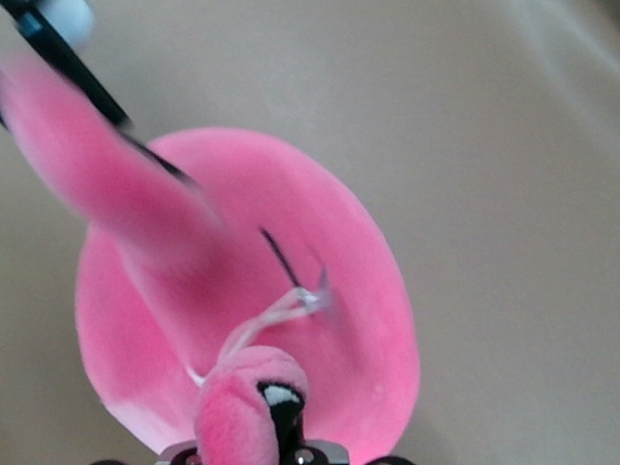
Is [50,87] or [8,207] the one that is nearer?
[50,87]

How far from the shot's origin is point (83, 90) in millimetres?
239

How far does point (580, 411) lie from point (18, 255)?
2.191ft

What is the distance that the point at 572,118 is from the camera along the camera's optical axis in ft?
1.723

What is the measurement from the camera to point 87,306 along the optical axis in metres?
0.197

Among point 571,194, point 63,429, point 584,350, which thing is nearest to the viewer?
point 584,350

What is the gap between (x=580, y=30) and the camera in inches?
21.58

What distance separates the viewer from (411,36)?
0.588 metres

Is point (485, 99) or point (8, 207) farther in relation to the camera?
point (8, 207)

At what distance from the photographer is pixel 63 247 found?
607mm

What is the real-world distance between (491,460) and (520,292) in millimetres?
164

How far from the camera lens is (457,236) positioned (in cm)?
51.7

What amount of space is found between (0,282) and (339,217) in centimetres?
59.2

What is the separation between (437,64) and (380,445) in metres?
0.494

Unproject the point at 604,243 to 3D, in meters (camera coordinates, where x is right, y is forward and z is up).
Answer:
(0.291, 0.487, -0.011)

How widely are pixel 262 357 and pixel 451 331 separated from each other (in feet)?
1.308

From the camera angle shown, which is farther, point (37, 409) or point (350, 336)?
point (37, 409)

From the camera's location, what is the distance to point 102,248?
0.612ft

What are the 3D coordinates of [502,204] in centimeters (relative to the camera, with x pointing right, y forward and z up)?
(20.2, 51.6, 2.9)

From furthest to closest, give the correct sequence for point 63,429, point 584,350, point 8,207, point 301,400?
point 8,207 → point 63,429 → point 584,350 → point 301,400

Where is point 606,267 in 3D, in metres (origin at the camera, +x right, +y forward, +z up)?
(0.290, 0.481, -0.035)

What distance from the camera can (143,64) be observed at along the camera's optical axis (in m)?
0.656

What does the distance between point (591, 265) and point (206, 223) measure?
0.440 metres
